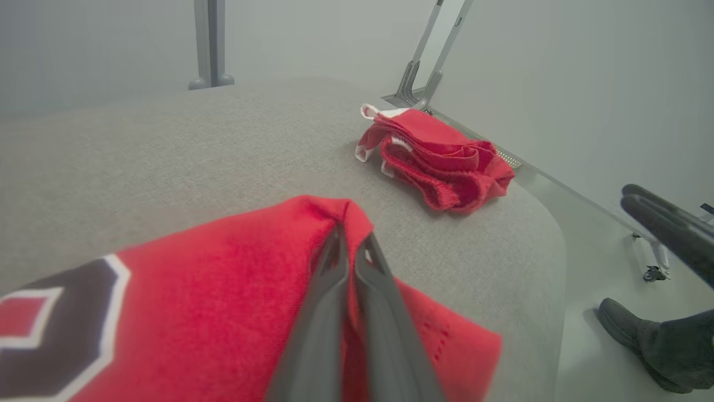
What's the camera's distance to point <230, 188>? ~22.5cm
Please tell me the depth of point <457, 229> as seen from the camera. ~30.2cm
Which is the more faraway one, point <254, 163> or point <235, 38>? point <235, 38>
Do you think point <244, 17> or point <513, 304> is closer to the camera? point <513, 304>
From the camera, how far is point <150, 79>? ~54.5cm
